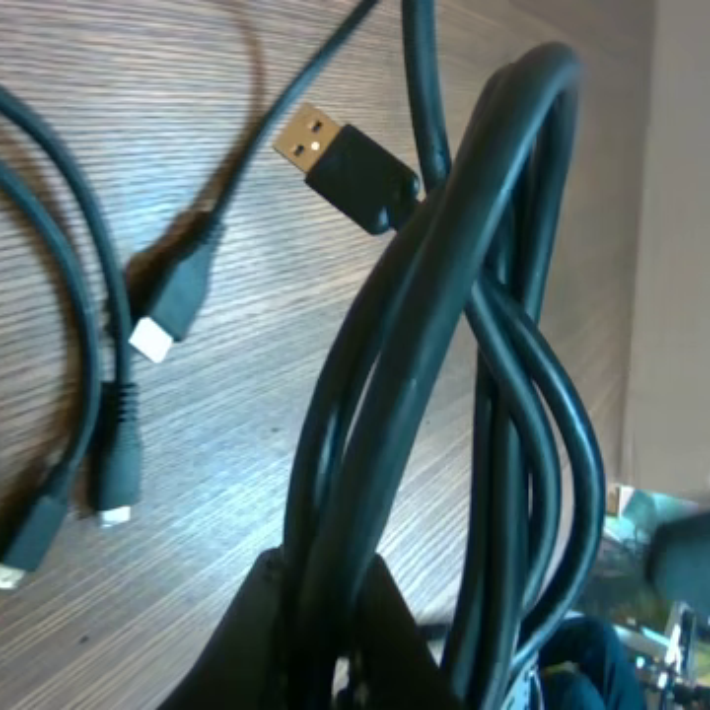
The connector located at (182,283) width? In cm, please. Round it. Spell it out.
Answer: Two centimetres.
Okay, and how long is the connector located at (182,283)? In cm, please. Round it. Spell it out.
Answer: Five centimetres.
